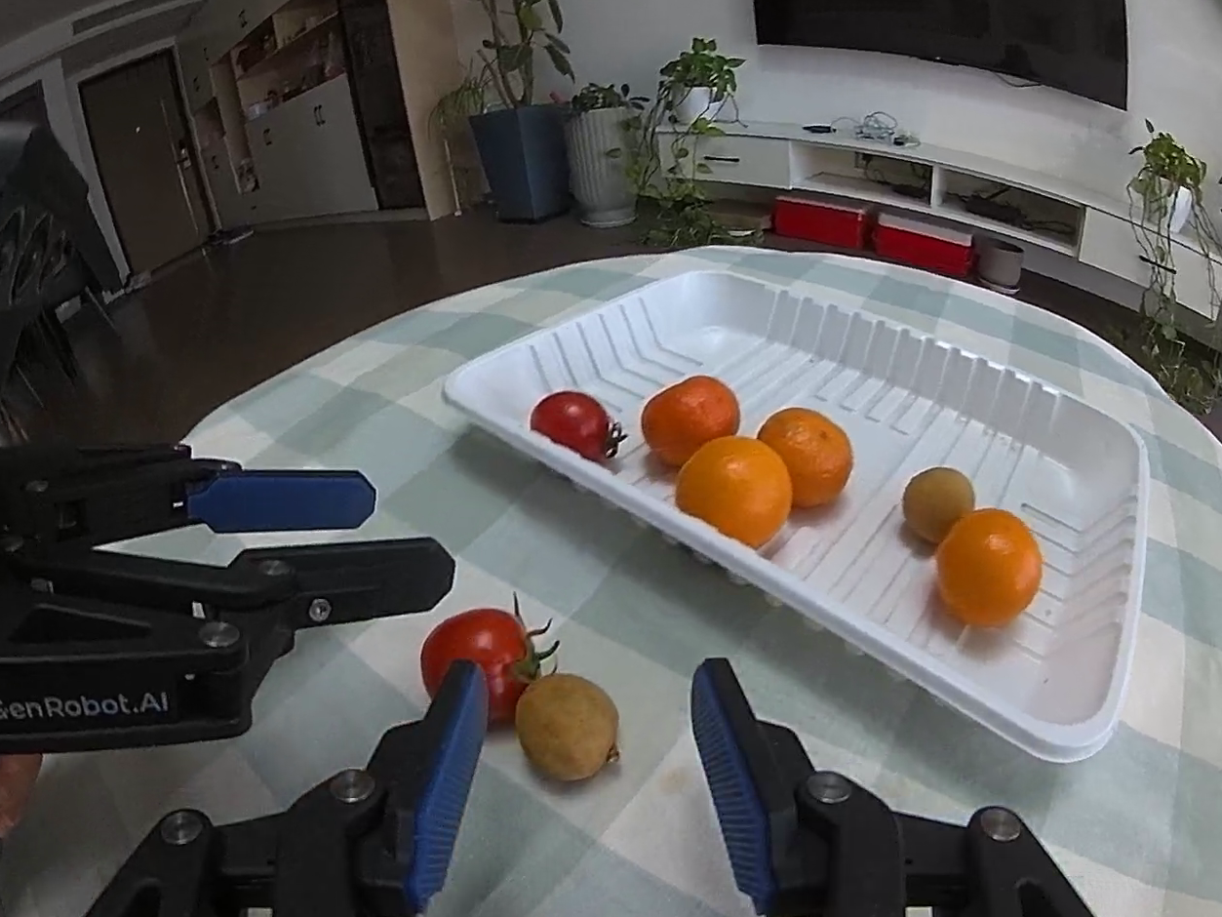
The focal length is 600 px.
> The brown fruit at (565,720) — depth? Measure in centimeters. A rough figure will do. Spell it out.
Fourteen centimetres.
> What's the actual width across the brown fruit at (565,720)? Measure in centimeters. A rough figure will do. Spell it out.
Three centimetres.
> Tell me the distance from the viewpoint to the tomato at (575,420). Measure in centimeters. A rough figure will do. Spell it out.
Twenty-three centimetres.
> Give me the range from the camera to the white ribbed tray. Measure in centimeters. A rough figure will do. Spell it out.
Twenty-six centimetres.
